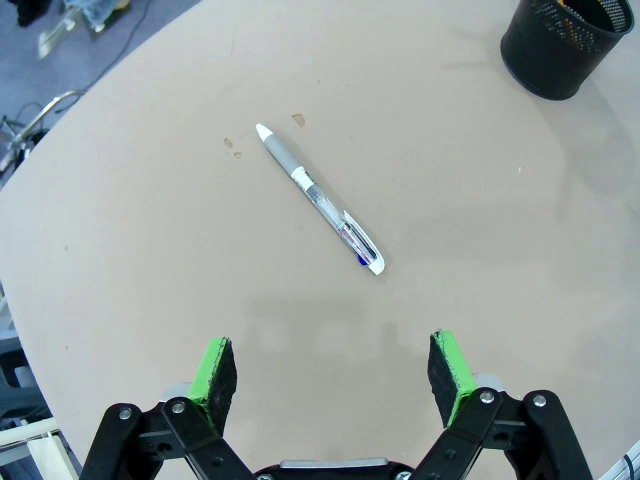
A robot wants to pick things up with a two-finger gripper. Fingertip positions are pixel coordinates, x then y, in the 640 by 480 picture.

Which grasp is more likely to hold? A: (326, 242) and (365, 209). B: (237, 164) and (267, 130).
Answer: A

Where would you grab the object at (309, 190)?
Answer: [[311, 225], [343, 187]]

